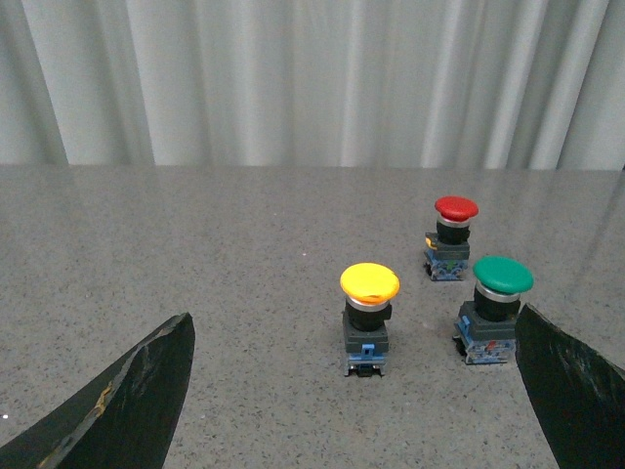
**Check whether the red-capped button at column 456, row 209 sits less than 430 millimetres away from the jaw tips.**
yes

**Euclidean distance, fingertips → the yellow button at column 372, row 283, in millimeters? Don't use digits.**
one hundred fifty-four millimetres

